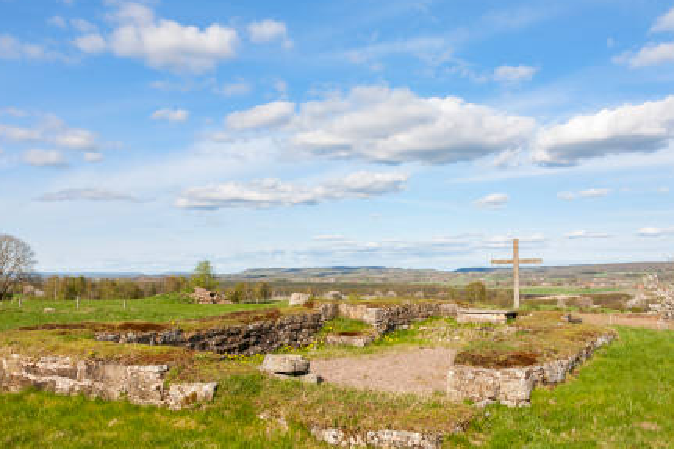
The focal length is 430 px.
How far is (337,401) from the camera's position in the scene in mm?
8057

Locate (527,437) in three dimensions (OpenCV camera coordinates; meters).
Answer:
(3.41, 3.81, 7.37)

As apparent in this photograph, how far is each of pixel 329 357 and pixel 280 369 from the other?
18.3ft

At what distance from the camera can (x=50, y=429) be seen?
7.92 m

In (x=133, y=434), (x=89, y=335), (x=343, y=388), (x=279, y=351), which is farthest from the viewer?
(x=279, y=351)

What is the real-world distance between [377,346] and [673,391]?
37.0 feet

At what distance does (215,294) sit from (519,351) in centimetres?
3931

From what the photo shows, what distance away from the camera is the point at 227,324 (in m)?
16.7

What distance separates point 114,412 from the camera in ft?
28.9

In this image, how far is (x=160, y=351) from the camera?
10503 mm

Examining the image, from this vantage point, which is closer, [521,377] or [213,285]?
[521,377]

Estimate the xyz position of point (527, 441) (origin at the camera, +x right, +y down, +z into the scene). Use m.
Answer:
(3.33, 3.80, 7.20)

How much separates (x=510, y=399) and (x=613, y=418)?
2089 mm

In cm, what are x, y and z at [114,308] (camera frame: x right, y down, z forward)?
(-1591, 624, 3363)

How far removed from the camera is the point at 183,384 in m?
8.96

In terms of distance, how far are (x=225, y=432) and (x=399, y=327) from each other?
1651cm

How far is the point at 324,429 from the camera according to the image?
7197mm

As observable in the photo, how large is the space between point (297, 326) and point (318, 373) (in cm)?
592

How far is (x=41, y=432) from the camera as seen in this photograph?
7.80 meters

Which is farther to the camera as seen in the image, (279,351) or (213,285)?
(213,285)

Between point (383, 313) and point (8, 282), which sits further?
point (8, 282)

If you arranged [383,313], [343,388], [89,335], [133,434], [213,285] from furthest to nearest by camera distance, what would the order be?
[213,285] → [383,313] → [89,335] → [343,388] → [133,434]

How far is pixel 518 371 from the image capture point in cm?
945
